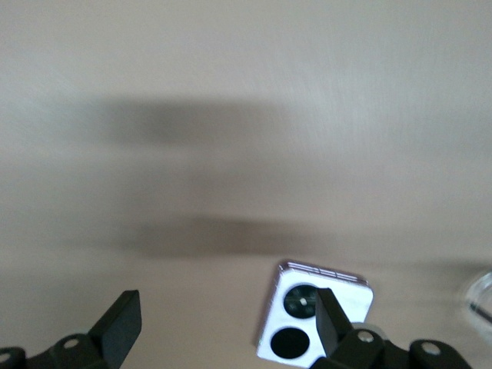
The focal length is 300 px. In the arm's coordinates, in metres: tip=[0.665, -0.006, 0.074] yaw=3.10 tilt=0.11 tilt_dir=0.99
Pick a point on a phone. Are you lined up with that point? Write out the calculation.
Phone: at (289, 341)
Going straight down, the gripper lands at: (238, 240)
Offset right in the image ~ 0.041 m
Offset up in the image ~ -0.088 m
Image right, in the arm's axes = (cos(yaw), sin(yaw)) = (cos(3.10), sin(3.10)) = (-0.999, 0.042)
Image up, in the arm's axes = (-sin(yaw), cos(yaw)) = (-0.042, -0.999)
Move = offset right * image right + offset up * image up = 0.041 * (-0.999, 0.042) + (-0.088) * (-0.042, -0.999) = (-0.037, 0.090) m
Goal = tip + move = (0.665, -0.006) + (-0.037, 0.090) = (0.628, 0.084) m
Length of the move = sqrt((-0.037)**2 + 0.090**2) = 0.097 m
Lined up (within 0.02 m)? 0.097 >= 0.02, so no
